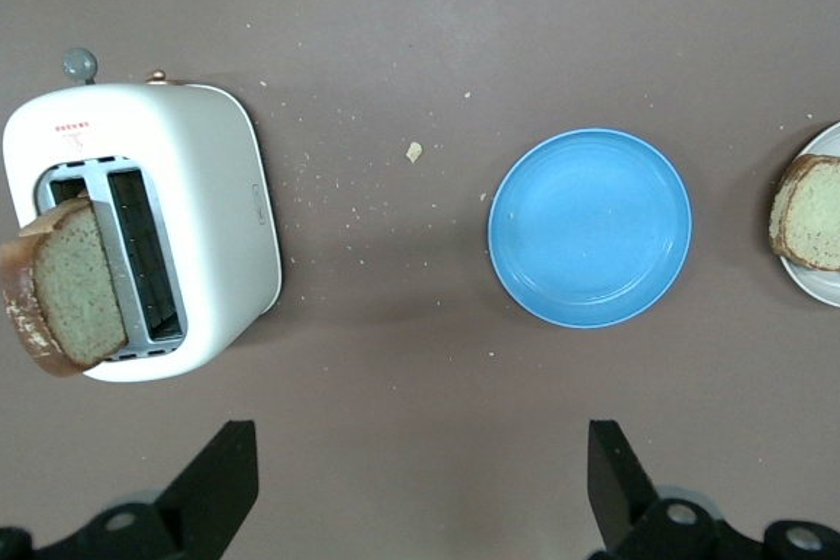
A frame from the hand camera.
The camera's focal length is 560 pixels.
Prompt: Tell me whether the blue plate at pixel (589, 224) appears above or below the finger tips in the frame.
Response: The blue plate at pixel (589, 224) appears above the finger tips in the frame.

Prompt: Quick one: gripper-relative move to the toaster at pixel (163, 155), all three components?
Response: The gripper-frame move from the fingertips to the toaster at pixel (163, 155) is 7.8 inches left, 3.4 inches up and 9.3 inches forward.

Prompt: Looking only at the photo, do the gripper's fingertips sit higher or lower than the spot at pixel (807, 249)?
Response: In the photo, the gripper's fingertips appear lower than the spot at pixel (807, 249).

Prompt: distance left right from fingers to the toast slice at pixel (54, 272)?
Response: The left-right offset of the toast slice at pixel (54, 272) with respect to the end effector is 9.8 inches left.

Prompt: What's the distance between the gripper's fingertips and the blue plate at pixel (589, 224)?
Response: The distance separating the blue plate at pixel (589, 224) from the fingertips is 16.8 inches.

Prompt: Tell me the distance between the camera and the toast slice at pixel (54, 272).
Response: Seen from the camera, the toast slice at pixel (54, 272) lies at a depth of 14.0 inches.

